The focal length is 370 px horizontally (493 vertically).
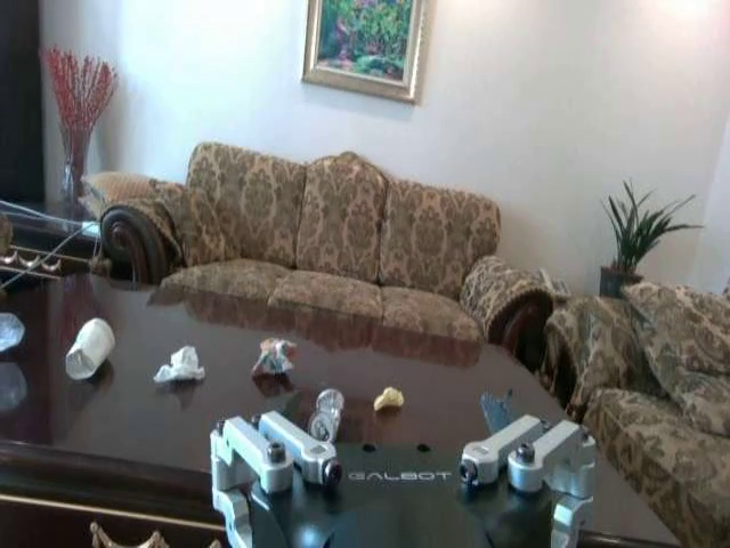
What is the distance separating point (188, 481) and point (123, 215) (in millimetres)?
1562

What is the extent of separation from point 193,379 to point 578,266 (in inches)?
109.12

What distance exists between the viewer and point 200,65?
2.616 metres

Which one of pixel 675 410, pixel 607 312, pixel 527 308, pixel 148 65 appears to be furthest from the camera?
pixel 148 65

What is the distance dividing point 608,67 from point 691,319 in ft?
5.957

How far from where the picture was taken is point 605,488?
823 mm

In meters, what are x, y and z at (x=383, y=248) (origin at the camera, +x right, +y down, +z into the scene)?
(0.099, -0.146, 2.437)

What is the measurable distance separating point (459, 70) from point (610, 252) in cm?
153.1

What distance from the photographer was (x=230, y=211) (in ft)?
7.840

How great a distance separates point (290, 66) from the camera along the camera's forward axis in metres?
2.620

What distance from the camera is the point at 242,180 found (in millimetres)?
2404

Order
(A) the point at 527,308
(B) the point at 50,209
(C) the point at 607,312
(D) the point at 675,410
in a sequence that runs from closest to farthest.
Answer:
(D) the point at 675,410
(C) the point at 607,312
(A) the point at 527,308
(B) the point at 50,209

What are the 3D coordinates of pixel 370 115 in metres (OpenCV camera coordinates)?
(0.010, -0.872, 2.664)

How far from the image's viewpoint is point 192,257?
1.965m

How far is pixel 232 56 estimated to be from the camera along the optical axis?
2.608 metres

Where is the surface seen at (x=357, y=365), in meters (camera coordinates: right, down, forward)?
(-0.034, 0.201, 1.130)

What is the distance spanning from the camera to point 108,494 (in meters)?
0.650

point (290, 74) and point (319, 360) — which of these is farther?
point (290, 74)

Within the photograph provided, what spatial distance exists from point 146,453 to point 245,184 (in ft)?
6.304

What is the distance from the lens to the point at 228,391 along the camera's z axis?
0.877 metres

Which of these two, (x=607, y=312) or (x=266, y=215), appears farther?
(x=266, y=215)

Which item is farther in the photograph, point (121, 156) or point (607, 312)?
point (121, 156)

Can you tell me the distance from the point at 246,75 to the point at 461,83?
152.5 centimetres
